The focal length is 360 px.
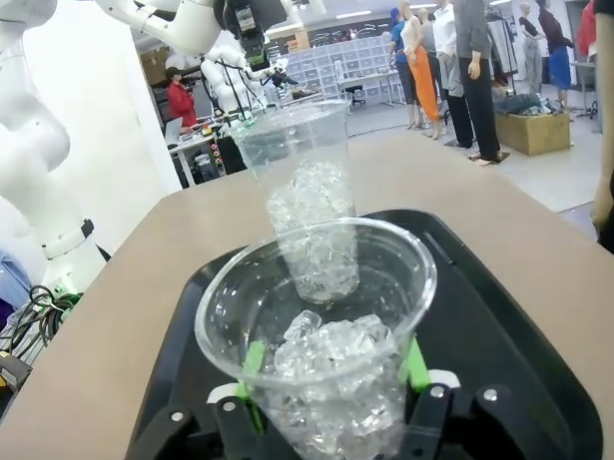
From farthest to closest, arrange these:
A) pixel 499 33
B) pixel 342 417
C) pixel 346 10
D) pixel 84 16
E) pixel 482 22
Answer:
pixel 346 10, pixel 499 33, pixel 482 22, pixel 84 16, pixel 342 417

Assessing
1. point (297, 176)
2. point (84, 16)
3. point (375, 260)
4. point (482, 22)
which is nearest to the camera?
point (375, 260)

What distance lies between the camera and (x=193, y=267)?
1.348 feet

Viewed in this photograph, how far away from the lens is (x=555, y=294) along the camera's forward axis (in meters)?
0.210

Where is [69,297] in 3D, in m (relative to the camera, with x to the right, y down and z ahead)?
(-0.457, 0.128, 0.589)

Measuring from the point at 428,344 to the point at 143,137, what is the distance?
168.9 cm

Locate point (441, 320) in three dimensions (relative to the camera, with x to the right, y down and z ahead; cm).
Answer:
(9.0, 6.0, 22.6)

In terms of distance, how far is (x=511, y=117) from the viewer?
3061 millimetres

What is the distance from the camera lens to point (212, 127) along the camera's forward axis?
9.405 feet

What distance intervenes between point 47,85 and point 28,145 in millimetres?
1283

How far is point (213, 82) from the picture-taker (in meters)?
2.673

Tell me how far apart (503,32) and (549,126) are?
1.457 metres

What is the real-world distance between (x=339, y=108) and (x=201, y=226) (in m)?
0.356

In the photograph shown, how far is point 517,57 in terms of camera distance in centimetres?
440.1

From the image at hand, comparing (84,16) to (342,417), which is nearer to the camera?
(342,417)

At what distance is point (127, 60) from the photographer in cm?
144.4

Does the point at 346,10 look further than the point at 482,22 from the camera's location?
Yes

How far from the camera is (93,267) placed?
660mm

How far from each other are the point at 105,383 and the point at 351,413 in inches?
9.86

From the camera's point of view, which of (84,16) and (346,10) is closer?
(84,16)

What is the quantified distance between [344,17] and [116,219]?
16.752ft

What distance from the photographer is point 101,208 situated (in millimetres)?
1672

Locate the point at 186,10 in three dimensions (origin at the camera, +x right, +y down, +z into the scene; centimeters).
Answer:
(-21.6, -40.1, 55.4)
